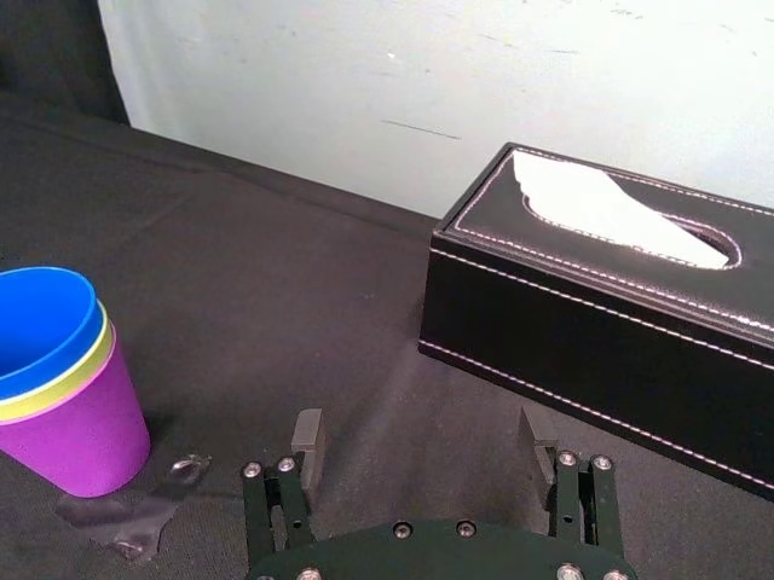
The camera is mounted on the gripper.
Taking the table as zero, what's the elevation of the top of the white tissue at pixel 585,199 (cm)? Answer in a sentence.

Its top is 11.4 centimetres up.

